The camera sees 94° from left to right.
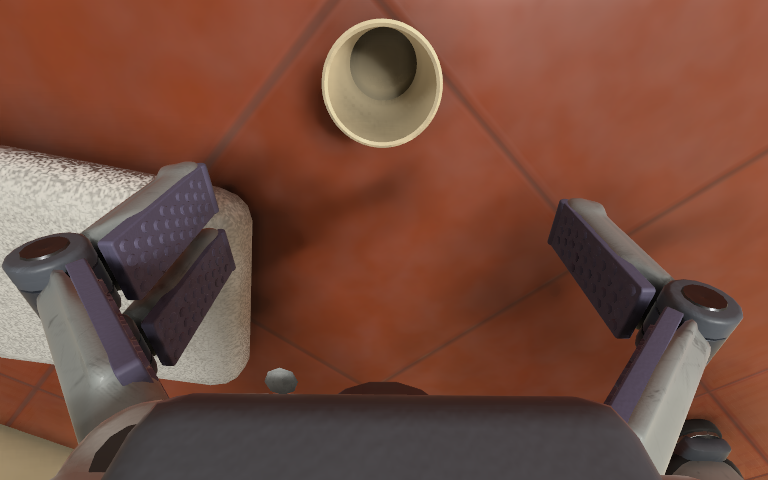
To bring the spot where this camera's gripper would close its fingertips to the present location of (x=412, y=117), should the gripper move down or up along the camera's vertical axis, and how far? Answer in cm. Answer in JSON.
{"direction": "up", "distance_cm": 6.2}

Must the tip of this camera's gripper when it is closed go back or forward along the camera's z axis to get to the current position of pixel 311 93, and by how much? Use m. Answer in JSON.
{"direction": "forward", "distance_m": 0.125}

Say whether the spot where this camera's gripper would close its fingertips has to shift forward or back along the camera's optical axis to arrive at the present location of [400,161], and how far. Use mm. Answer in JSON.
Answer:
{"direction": "forward", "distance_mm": 153}

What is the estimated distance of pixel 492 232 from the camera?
0.32 meters

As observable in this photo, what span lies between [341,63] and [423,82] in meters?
0.05

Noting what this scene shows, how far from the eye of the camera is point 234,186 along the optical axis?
299 mm

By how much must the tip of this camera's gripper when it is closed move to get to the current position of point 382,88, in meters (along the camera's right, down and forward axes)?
(-0.002, -0.096, 0.114)

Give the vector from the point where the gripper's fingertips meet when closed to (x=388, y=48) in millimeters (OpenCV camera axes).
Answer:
(2, -116, 100)

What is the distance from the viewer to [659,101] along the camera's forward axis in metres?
0.26

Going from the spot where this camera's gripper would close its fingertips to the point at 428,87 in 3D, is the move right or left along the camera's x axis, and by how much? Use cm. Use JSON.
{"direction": "right", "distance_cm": 2.3}

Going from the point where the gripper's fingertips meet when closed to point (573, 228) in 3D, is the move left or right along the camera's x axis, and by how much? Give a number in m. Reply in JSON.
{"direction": "right", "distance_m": 0.061}

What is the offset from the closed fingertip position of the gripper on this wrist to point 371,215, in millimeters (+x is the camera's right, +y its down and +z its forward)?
(-12, -14, 181)

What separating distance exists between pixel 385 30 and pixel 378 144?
0.09 m

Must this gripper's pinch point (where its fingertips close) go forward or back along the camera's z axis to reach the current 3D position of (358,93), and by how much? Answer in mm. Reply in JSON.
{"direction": "forward", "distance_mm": 108}

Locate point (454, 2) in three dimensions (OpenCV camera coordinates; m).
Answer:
(0.044, -0.148, 0.226)

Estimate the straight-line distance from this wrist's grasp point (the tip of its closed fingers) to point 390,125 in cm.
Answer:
10.0

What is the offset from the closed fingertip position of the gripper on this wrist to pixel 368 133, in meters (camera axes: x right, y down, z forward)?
(-0.010, -0.052, 0.069)

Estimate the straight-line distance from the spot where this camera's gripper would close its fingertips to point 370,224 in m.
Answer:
0.19

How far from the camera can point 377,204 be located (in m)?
0.31

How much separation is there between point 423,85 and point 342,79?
48 millimetres
